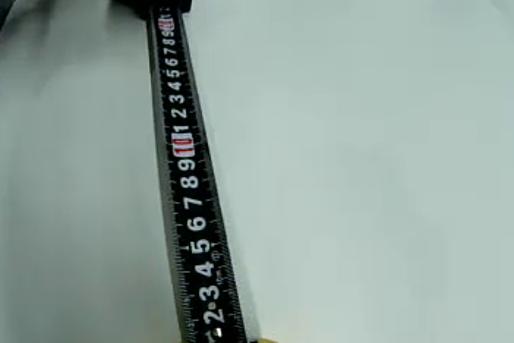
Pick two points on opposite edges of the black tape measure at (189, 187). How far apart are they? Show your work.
True size ~ 2.2 cm
Edges: (163, 193), (214, 183)
Size in the image = sqrt((214 - 163)**2 + (193 - 183)**2) = 52 px
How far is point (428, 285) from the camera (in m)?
0.131
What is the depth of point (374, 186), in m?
0.149
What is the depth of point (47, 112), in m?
0.169
